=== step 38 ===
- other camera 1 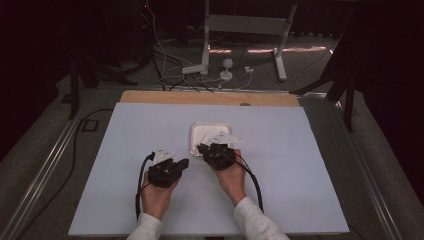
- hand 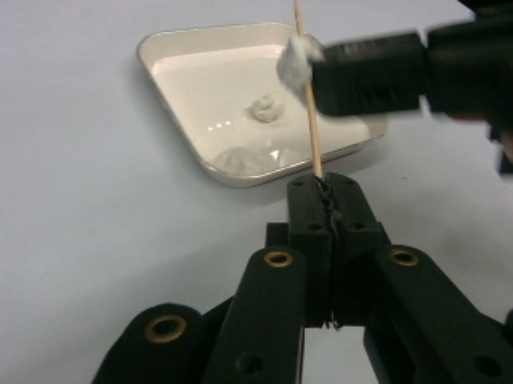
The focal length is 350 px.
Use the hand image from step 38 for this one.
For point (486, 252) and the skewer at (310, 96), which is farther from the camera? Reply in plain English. Of the two, point (486, 252) and the skewer at (310, 96), the farther is point (486, 252).
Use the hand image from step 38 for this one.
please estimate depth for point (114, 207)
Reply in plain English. Point (114, 207) appears at a camera distance of 7.6 inches.
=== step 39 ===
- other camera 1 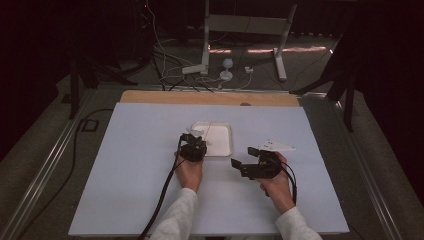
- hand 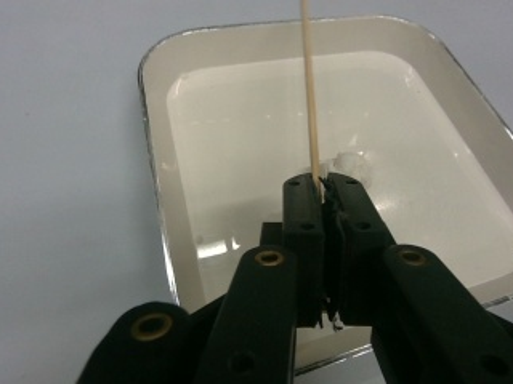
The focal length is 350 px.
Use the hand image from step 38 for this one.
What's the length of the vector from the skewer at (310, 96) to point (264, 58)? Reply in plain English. Measured point to point, the skewer at (310, 96) and point (264, 58) are 7.6 inches apart.
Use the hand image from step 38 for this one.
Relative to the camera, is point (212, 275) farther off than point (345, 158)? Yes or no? no
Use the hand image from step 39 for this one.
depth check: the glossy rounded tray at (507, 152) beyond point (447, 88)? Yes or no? no
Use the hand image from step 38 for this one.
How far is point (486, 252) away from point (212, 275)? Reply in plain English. distance from point (486, 252) to point (212, 275) is roughly 7.0 inches
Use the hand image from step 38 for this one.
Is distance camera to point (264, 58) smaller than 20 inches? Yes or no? yes
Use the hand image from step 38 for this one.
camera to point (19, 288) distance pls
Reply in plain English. The camera sees point (19, 288) at a depth of 6.4 inches.
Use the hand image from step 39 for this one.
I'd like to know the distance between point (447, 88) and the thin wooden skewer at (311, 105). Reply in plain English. The segment joining point (447, 88) and the thin wooden skewer at (311, 105) has a length of 2.8 inches.
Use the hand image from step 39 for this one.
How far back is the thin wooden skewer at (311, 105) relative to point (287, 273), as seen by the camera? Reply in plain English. The camera's distance to the thin wooden skewer at (311, 105) is greater than its distance to point (287, 273) by 3.9 inches.
